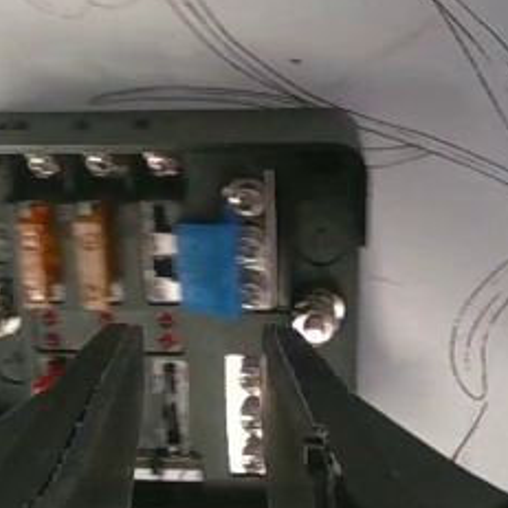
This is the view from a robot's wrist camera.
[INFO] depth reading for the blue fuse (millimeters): 170
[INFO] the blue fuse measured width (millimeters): 12
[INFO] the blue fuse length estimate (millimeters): 18
